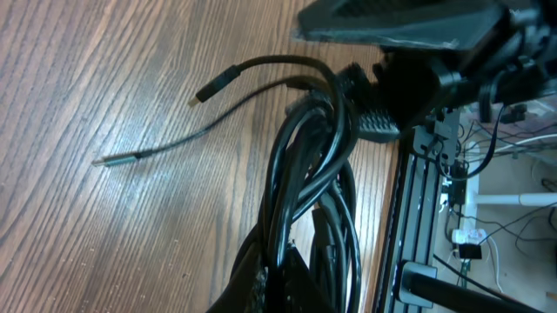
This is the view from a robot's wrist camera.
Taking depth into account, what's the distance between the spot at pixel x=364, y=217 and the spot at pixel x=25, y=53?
37.8 centimeters.
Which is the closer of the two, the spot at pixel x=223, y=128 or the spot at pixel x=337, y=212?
The spot at pixel x=337, y=212.
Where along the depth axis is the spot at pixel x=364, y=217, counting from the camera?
34.0 centimeters.
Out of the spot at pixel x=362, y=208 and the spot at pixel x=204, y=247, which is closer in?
The spot at pixel x=204, y=247.
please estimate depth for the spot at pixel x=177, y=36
29.5 centimeters.
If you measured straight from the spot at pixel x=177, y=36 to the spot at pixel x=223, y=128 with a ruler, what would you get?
10.8 centimeters.
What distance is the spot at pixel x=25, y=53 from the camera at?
24.9 centimeters.
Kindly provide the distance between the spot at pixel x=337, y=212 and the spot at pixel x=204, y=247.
19.0 centimeters.
